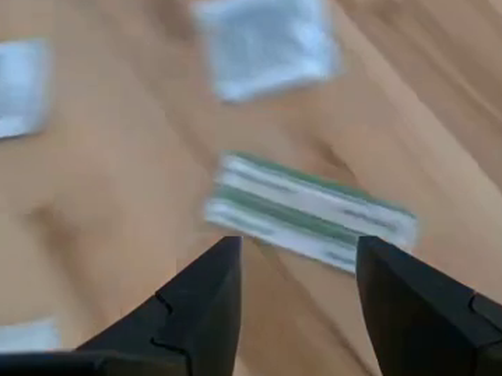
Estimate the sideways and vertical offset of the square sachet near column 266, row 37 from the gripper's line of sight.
left 0.9 centimeters and up 4.2 centimeters
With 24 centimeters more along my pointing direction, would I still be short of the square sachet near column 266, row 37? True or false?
false
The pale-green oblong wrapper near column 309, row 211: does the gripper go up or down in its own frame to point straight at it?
down
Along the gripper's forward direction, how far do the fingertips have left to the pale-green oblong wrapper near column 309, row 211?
approximately 9.2 centimeters
